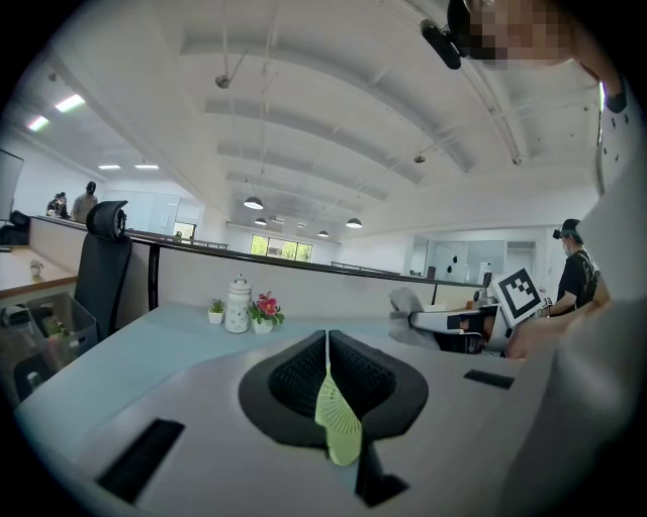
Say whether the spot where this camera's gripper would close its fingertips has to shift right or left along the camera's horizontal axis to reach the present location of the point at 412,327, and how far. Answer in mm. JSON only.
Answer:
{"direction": "right", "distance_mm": 122}

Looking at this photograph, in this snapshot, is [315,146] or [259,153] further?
[259,153]

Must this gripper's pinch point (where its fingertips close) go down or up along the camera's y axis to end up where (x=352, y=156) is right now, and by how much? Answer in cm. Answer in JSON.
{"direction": "up", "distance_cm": 252.1}

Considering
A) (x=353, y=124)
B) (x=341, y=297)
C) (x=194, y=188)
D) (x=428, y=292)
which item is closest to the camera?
(x=341, y=297)

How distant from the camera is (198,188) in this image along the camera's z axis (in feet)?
9.728

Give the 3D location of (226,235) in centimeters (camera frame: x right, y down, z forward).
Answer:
(-370.7, -77.1, 520.4)

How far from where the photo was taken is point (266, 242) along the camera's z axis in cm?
564.3

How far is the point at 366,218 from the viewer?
19.724 ft

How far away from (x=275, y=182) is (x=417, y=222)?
4.711m

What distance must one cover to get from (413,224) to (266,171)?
15.549 ft

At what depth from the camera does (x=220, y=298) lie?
0.570 meters

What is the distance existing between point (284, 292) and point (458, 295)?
174.0 centimetres

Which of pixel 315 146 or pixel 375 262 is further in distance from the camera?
pixel 375 262

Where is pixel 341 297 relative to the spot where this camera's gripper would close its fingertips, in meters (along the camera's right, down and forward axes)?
(0.079, 0.163, 0.664)

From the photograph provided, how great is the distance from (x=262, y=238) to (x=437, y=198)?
19.584 feet

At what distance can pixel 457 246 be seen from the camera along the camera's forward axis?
3957mm

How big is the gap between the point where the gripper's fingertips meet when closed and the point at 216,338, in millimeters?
477

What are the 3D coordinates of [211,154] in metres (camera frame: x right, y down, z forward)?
(-2.872, -2.587, 2.933)

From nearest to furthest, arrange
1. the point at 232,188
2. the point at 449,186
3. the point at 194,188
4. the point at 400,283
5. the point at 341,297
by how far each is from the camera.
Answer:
1. the point at 341,297
2. the point at 400,283
3. the point at 194,188
4. the point at 449,186
5. the point at 232,188

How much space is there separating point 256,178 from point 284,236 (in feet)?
7.804

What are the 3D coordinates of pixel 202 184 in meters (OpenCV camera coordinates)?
(-3.128, -1.850, 3.088)

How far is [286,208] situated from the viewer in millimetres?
6004

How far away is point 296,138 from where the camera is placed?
294.4cm

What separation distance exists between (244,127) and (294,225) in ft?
12.769

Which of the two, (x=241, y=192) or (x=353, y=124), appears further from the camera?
(x=241, y=192)

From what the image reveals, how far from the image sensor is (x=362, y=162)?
3495 mm

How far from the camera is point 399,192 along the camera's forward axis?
4534 millimetres
